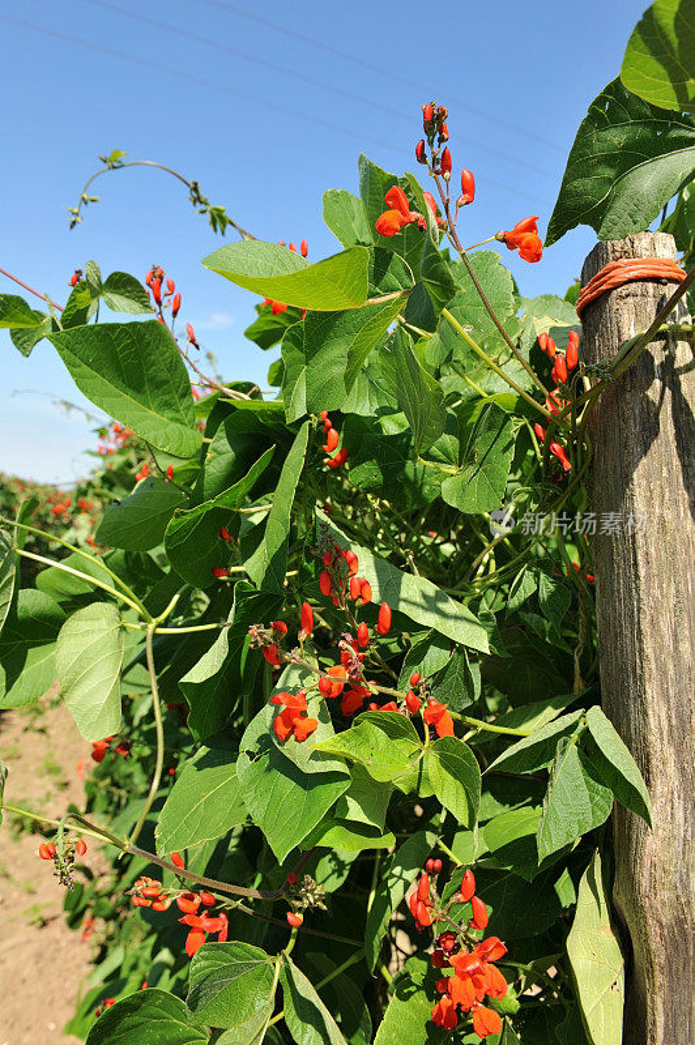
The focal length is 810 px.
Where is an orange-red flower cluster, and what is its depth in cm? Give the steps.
Position in the image: (472, 988)
Endpoints: (452, 1029), (474, 898)
Size in the image = sqrt((474 - 452)**2 + (1029 - 898)**2) = 133 px
Real size ~ 7.4 cm
Distance from the camera = focal length * real size / size in the image = 810 * 7.4 / 133 = 45.1 cm
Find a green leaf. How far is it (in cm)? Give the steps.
Position in the image: (412, 593)
Endpoints: (318, 527), (487, 648)
Size in the image = sqrt((487 - 318)**2 + (648 - 527)**2) = 208 px
Real size ~ 13.4 cm
Distance from the camera = focal length * real size / size in the image = 810 * 13.4 / 208 = 52.2 cm
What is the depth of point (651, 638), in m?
0.476
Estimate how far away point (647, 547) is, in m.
0.480
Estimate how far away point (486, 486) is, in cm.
52.2
